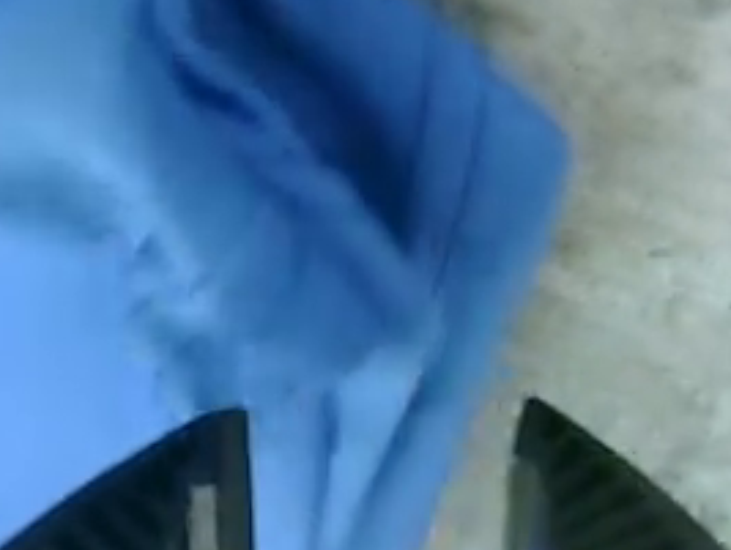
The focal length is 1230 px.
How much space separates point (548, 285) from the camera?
15.8 centimetres

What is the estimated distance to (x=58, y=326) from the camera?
0.131 m

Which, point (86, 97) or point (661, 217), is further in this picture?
point (661, 217)

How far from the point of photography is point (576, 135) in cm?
14.7

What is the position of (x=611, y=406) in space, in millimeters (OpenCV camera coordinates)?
(34, 18, 171)

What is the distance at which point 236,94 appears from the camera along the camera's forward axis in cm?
12.3

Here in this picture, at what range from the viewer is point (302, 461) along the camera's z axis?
141 mm

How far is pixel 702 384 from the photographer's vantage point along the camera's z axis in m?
0.171

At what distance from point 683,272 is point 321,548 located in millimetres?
58

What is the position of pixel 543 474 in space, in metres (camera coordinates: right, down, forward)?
(0.017, 0.020, 0.123)

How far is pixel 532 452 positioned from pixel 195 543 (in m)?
0.035

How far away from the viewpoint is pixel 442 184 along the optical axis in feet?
0.429

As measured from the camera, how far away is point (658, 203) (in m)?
0.154

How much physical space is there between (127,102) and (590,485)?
5.8cm

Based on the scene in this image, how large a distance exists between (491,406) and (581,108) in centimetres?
4.5

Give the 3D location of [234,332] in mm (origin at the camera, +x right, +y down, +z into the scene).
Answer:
(-14, 6, 130)

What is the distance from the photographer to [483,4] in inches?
5.34

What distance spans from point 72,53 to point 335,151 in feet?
0.096

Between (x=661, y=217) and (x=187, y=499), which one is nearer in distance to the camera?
(x=187, y=499)
